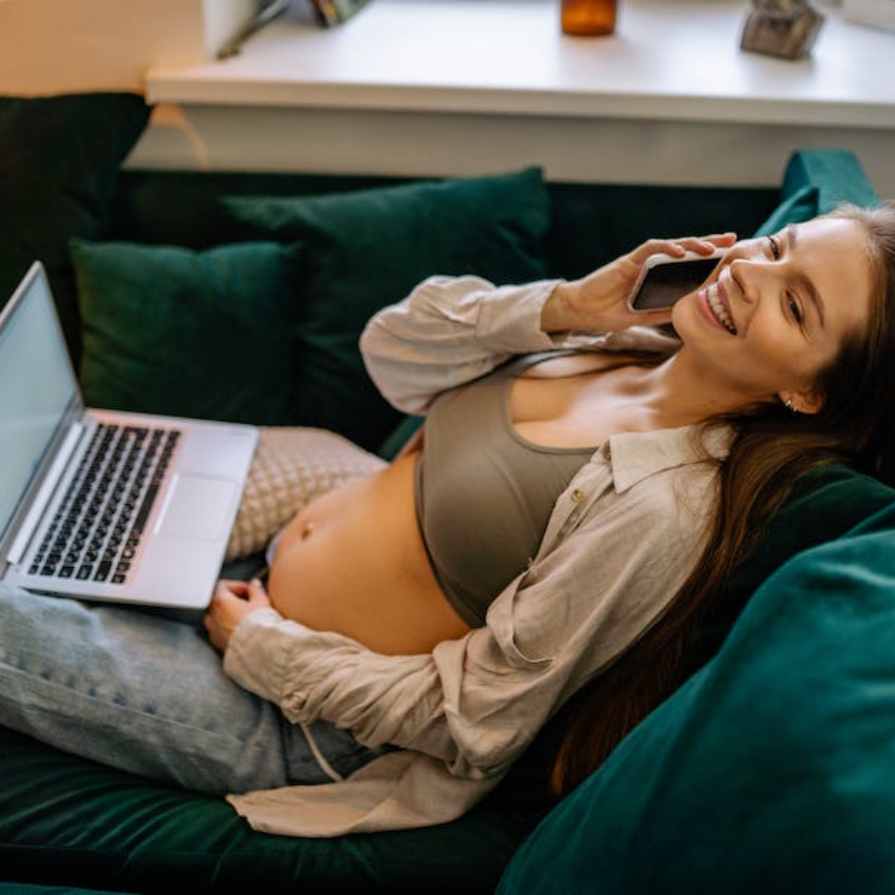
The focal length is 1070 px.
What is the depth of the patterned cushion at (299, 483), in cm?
159.5
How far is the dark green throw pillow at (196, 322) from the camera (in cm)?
171.0
